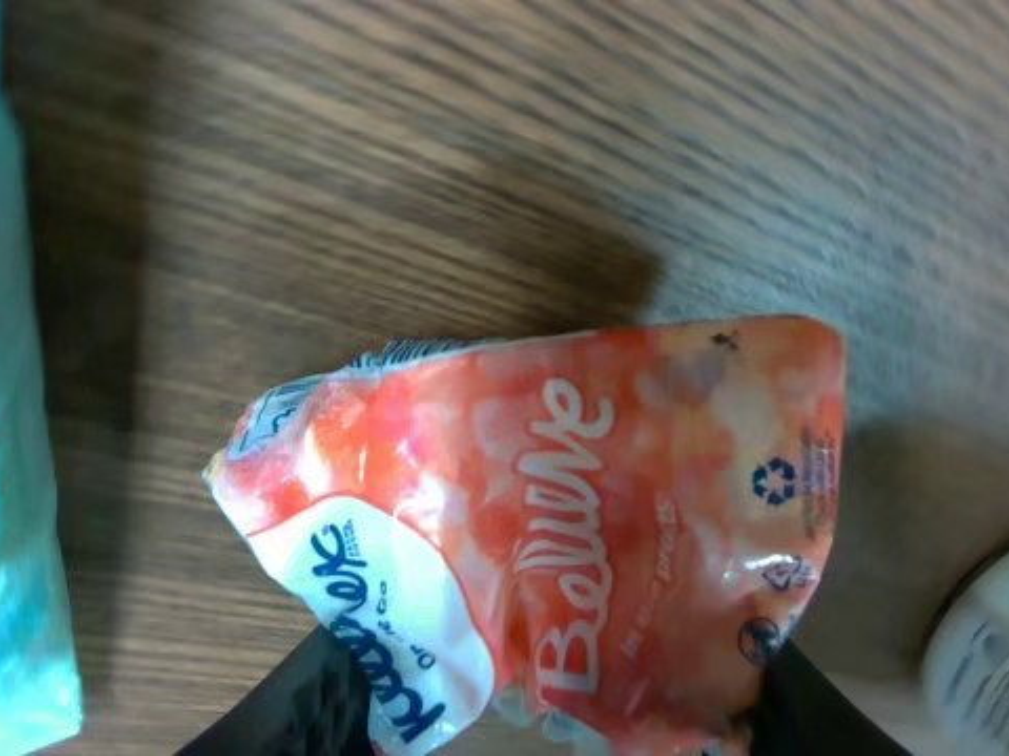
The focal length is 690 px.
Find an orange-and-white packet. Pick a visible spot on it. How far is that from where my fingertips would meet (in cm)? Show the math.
Where the fingertips would meet: at (549, 620), depth ≈ 9.5 cm
Orange-and-white packet: at (537, 507), depth ≈ 7.2 cm
Forward = object depth - fingertip depth = 7.2 - 9.5 = -2.3 cm
Right of the fingertips ≈ -0.1 cm
Down from the fingertips ≈ -2.0 cm
Straight-line distance = √(forward² + right² + down²) = √((-2.3)² + (-0.1)² + (-2.0)²) = 3.0 cm
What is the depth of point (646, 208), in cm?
9.9
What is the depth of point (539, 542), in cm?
7.2
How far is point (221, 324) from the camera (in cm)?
9.0
